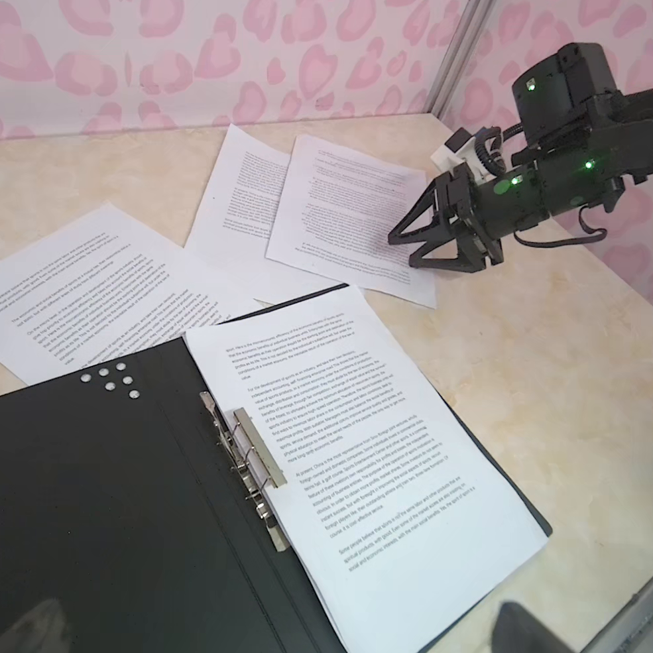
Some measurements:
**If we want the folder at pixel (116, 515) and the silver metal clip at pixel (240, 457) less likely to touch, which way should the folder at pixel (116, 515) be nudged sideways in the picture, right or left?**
Left

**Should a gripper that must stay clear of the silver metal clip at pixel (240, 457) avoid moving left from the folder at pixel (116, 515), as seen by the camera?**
No

